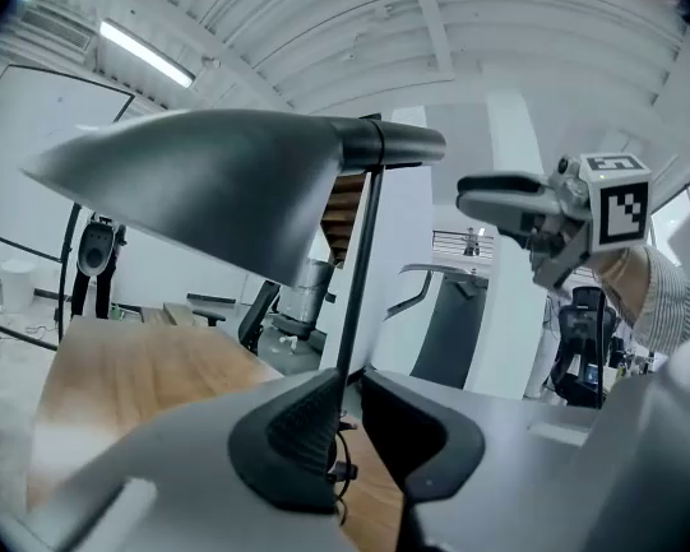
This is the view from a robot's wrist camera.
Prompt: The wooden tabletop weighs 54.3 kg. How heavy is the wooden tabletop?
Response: The wooden tabletop weighs 54.3 kg.

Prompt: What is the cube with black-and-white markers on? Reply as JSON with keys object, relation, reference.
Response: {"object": "marker cube", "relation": "on", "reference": "hand-held gripper at the right"}

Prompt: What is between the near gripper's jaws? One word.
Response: Lamp

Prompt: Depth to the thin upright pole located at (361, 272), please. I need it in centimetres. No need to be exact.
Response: 15

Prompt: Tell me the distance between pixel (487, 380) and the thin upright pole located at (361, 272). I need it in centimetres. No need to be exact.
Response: 83

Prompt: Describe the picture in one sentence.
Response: A wide-angle view from a gripper shows a dark lamp with its thin pole between the jaws, a wooden tabletop, and another gripper with a marker cube at the right in a bright white room.

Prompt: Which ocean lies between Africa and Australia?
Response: The Indian Ocean lies between Africa and Australia.

